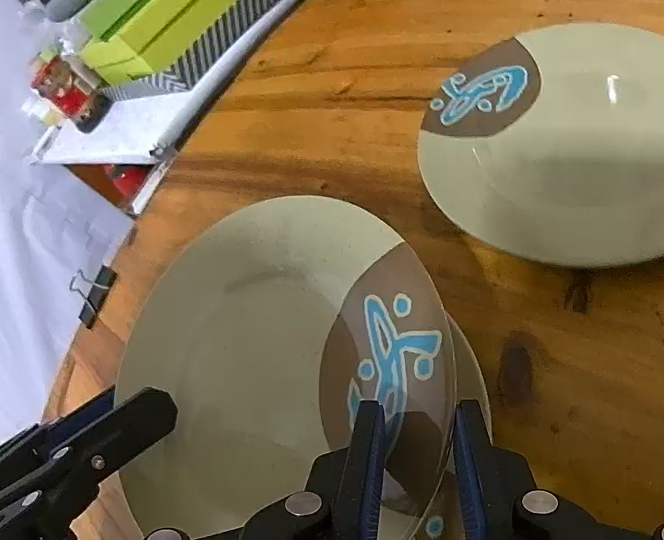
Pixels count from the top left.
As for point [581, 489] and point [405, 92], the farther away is point [405, 92].
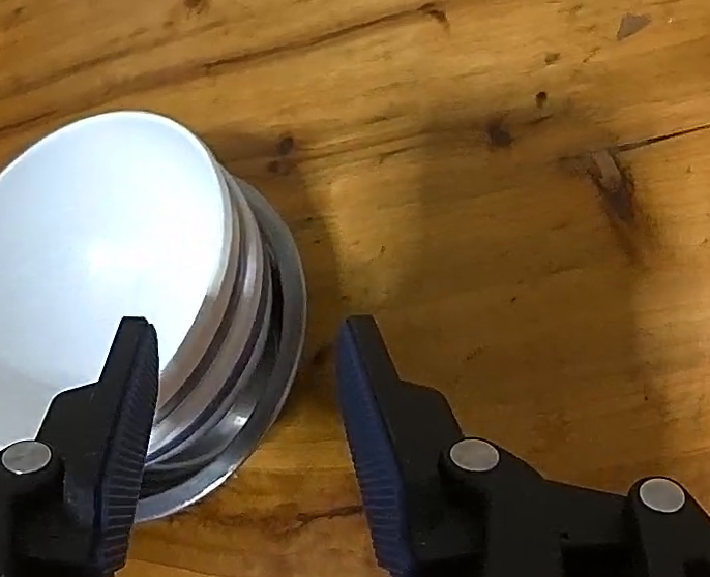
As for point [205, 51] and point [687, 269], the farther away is point [205, 51].
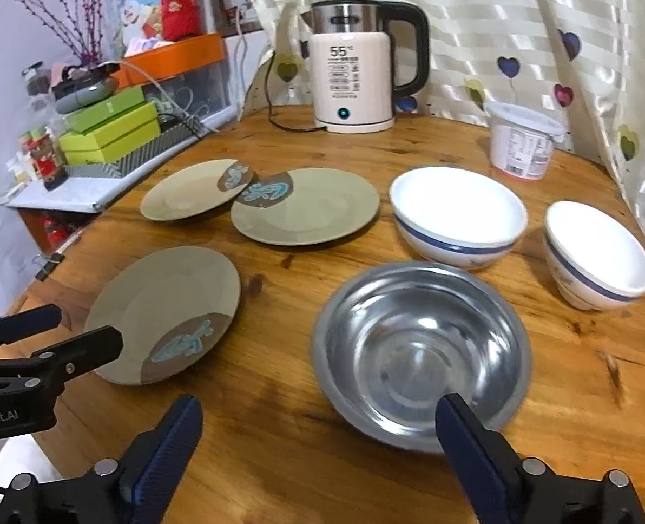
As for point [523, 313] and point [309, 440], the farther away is point [523, 313].
